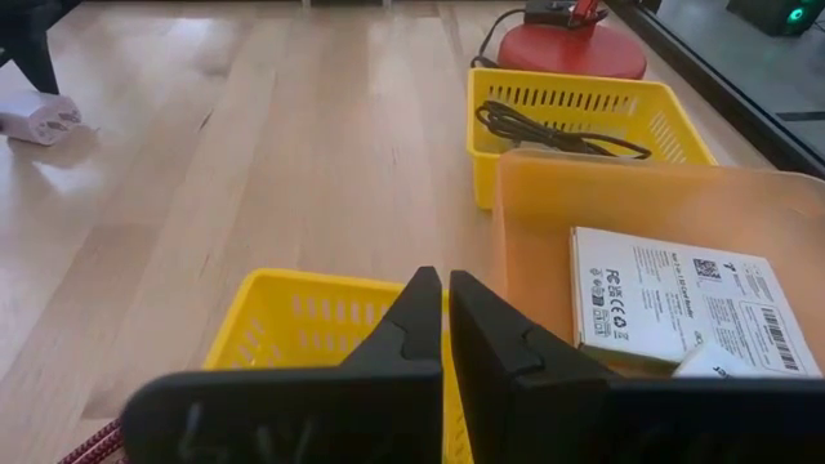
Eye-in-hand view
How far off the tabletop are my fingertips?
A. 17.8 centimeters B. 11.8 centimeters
B
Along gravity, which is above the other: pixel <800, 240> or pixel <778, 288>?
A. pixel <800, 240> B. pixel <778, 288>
A
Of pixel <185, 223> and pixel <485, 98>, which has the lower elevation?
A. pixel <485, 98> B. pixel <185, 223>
B
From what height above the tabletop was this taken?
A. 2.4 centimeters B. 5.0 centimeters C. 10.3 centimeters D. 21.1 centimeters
D
